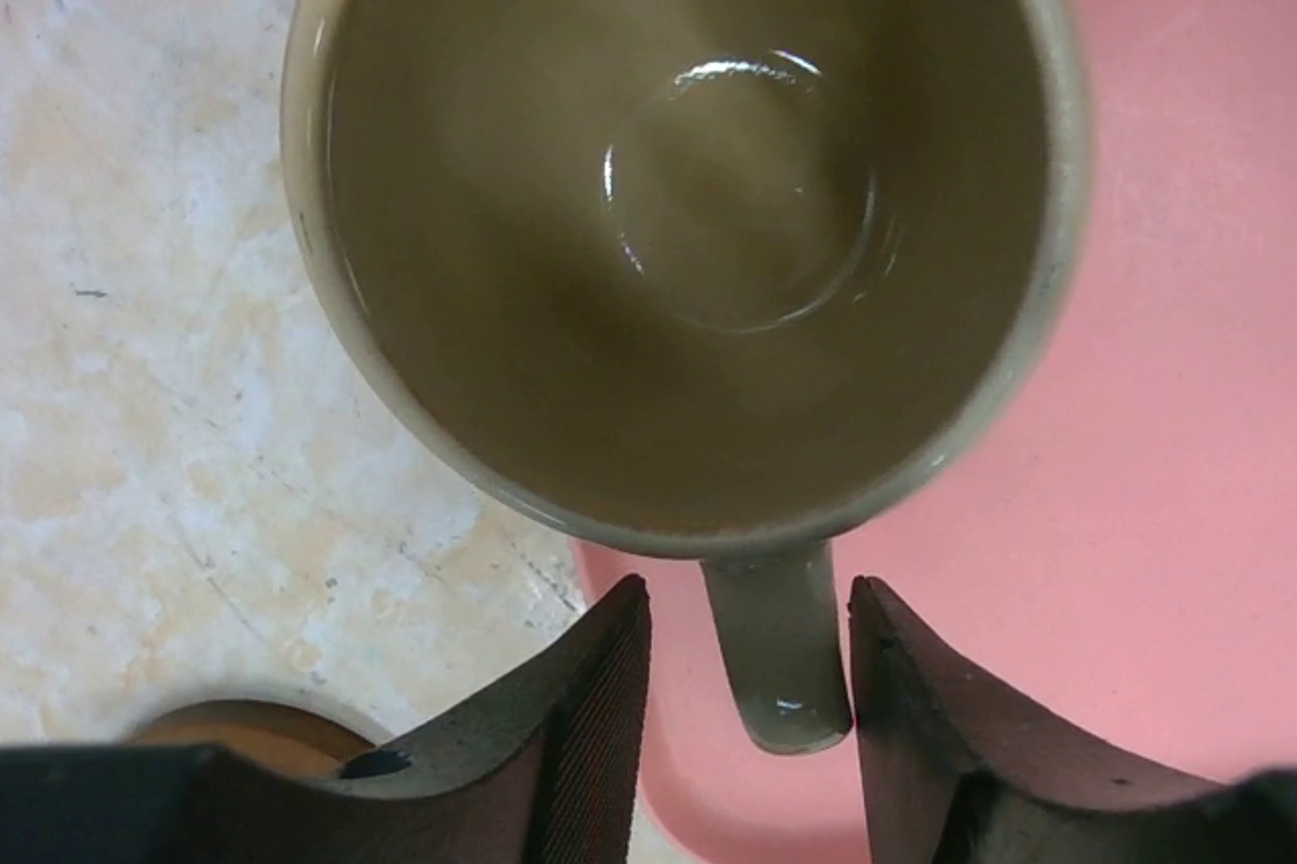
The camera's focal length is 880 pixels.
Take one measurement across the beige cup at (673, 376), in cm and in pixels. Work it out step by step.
True span ≈ 7.4 cm
Edge pixels: (367, 376), (1020, 376)
Span in the image = 1020 - 367 = 653 px
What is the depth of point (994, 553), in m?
0.20
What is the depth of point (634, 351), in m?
0.14
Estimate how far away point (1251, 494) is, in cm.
18.5
